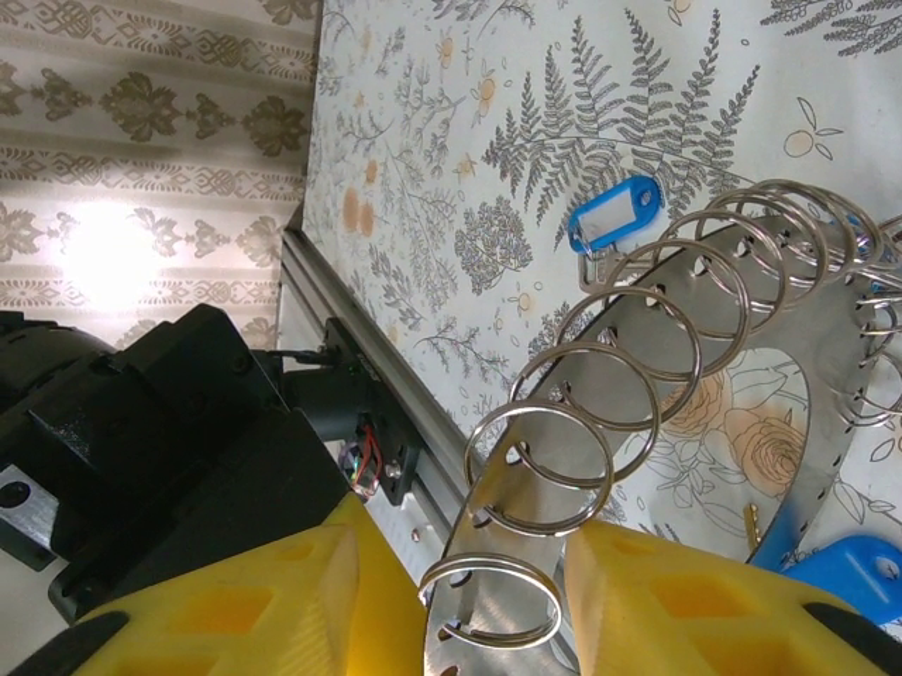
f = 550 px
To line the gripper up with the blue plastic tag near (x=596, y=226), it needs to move 6.1 cm to the right.
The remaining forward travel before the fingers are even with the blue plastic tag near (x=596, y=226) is 16.3 cm.
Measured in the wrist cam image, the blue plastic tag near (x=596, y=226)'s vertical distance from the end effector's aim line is 1.6 cm up.
